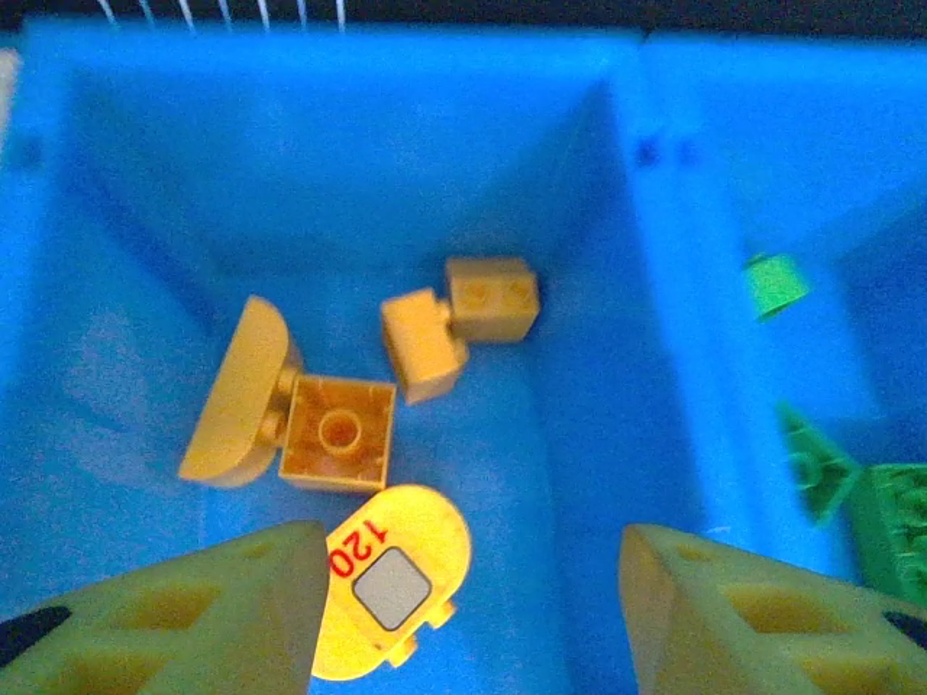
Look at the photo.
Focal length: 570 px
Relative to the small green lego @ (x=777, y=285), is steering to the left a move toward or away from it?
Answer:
Away from
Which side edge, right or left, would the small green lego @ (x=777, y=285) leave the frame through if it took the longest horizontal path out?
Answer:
Left
